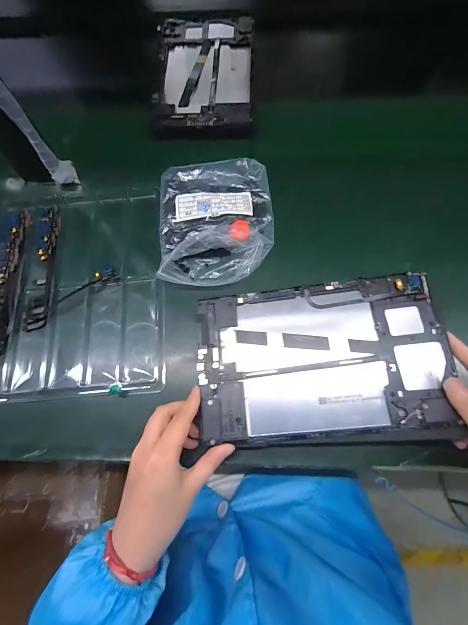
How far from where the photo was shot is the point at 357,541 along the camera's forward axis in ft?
1.222

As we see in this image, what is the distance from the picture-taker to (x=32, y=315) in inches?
13.93

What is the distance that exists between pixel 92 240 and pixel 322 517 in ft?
1.517

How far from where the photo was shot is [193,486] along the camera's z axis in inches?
10.09

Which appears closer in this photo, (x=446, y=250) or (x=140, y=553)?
(x=140, y=553)

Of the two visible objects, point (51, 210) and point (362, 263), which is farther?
point (362, 263)

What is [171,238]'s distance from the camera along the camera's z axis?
0.379 metres

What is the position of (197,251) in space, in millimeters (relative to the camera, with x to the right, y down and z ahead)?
(-45, -76, 367)

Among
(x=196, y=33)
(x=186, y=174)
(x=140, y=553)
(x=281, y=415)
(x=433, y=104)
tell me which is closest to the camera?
(x=140, y=553)

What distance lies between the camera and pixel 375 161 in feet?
2.060

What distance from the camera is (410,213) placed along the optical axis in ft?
1.942

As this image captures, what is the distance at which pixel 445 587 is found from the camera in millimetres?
782

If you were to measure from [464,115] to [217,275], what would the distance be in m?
0.548

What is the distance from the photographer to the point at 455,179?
0.535 m

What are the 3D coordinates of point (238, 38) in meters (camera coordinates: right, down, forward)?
(0.007, -0.443, 0.480)

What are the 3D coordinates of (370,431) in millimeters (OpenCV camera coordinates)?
(123, 107, 268)

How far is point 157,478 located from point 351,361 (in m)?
0.198

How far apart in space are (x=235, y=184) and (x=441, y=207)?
1.361 ft

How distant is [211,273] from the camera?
36.6 centimetres

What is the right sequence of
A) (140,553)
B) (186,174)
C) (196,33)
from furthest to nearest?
(196,33) → (186,174) → (140,553)

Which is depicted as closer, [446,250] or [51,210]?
[51,210]

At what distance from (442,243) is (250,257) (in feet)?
1.343

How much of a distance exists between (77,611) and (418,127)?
830 mm
